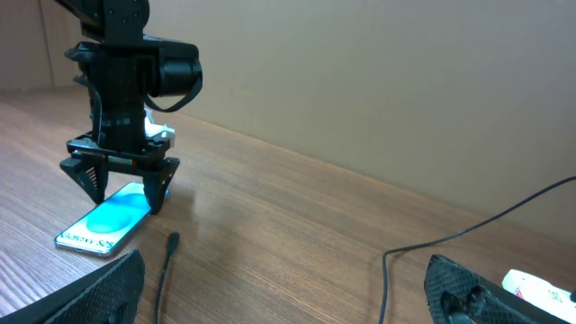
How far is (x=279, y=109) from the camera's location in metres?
0.673

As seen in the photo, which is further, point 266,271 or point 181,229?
point 181,229

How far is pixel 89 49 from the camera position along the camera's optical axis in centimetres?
29.1

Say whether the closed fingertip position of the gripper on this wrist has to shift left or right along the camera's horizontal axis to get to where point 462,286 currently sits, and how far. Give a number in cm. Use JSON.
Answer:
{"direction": "right", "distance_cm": 4.7}

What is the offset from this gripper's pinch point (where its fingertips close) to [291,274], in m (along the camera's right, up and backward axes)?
(0.007, -0.098, -0.248)

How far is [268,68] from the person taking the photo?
25.65 inches

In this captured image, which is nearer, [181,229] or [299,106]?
[181,229]

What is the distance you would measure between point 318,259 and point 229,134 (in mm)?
436

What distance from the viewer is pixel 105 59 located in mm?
292

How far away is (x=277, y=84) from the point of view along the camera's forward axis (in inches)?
25.77

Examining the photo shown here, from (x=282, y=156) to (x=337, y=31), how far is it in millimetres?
277

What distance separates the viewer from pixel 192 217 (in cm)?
41.0

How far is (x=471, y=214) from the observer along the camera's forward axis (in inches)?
21.21

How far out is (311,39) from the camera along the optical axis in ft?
1.926

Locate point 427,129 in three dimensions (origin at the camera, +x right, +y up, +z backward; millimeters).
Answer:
(266, 60, -545)

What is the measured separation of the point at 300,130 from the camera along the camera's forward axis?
2.185ft

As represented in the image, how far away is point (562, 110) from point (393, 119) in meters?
0.249

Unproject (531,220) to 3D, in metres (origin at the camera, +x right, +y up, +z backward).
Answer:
(0.439, -0.105, -0.515)

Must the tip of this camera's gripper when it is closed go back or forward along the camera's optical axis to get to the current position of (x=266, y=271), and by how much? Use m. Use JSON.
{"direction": "forward", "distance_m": 0.246}

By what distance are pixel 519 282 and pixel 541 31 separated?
1.185 feet

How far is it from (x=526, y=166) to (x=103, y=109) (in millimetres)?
637

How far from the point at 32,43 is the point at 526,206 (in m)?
1.205

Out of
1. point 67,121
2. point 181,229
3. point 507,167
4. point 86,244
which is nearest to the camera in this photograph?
point 86,244

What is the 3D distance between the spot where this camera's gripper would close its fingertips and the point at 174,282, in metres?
0.260

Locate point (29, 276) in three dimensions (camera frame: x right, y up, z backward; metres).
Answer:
(-0.254, -0.115, -0.287)

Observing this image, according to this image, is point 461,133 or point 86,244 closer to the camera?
point 86,244

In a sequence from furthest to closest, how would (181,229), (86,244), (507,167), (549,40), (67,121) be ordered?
(67,121), (507,167), (549,40), (181,229), (86,244)
